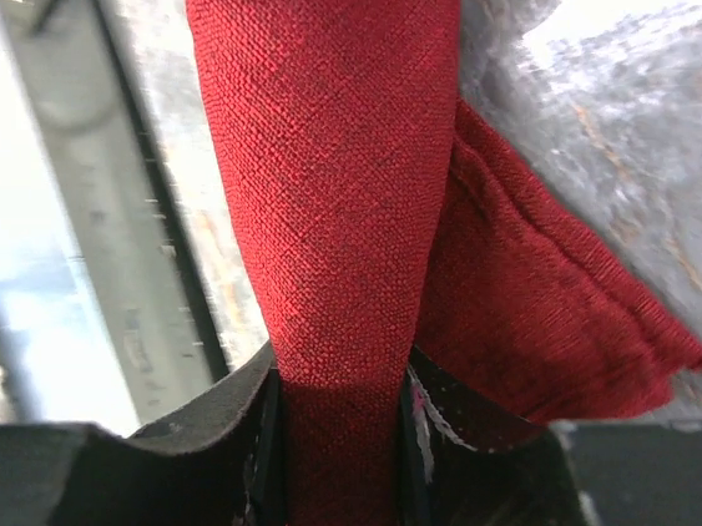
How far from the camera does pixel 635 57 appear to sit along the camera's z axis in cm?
9.3

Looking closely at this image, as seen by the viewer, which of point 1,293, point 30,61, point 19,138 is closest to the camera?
point 30,61

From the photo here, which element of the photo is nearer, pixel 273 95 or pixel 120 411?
pixel 273 95

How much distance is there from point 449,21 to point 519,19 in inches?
0.67

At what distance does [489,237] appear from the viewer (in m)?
0.116

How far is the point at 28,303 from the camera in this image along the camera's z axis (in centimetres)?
44.1

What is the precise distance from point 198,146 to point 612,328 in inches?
6.40

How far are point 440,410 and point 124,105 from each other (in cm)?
21.6

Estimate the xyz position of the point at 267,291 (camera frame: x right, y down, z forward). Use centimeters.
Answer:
(-1.7, 0.6, 10.0)

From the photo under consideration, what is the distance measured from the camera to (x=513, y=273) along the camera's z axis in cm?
11.4

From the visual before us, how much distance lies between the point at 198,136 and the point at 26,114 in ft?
0.629

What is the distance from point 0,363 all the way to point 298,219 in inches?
24.26

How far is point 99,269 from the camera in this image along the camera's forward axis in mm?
296

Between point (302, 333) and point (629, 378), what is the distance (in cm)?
7.1

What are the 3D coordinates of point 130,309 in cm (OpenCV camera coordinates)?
(-12.9, 2.7, 28.3)

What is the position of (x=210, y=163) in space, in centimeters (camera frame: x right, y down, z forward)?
(-5.6, -4.0, 19.5)

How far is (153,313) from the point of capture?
0.264m

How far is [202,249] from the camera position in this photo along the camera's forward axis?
21.7 centimetres

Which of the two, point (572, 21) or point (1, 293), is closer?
point (572, 21)

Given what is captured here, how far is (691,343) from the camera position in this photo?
0.096 metres

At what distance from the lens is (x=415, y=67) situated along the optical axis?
94mm

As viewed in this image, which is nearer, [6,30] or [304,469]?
[304,469]

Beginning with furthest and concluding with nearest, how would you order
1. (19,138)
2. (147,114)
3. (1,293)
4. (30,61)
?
(1,293), (19,138), (30,61), (147,114)
